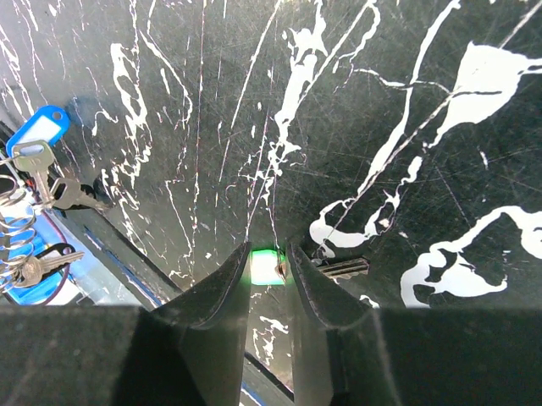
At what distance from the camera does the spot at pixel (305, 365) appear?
7.9 cm.
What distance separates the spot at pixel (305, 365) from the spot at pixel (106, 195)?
26.5 cm.
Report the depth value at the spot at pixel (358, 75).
9.2 cm.
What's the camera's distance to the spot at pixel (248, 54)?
11.2 cm.
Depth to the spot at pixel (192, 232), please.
21.6 cm.
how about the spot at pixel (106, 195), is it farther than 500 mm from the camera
Nope.
